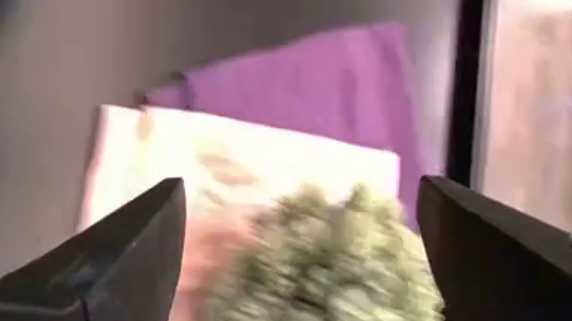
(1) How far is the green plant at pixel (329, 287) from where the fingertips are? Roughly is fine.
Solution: 14 centimetres
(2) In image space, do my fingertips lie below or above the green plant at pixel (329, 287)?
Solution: above
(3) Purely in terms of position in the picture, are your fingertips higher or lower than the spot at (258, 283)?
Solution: higher
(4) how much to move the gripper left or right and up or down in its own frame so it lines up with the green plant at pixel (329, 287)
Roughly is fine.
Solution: right: 3 centimetres, then down: 10 centimetres
